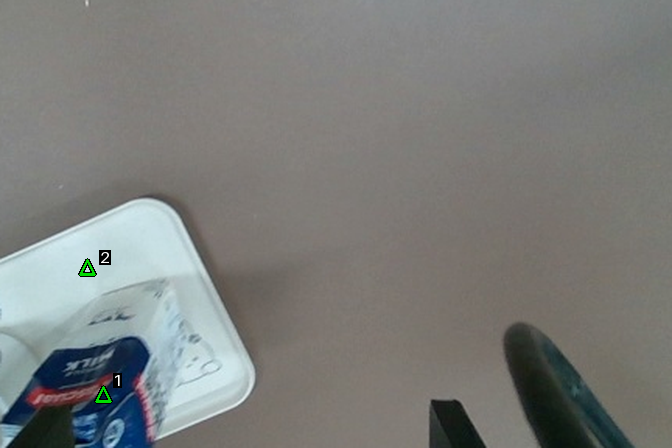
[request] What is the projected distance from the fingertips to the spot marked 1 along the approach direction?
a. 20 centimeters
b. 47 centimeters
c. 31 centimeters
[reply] a
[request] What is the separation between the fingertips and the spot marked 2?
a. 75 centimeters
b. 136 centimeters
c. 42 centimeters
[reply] c
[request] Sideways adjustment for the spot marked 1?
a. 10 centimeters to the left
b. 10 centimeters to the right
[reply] a
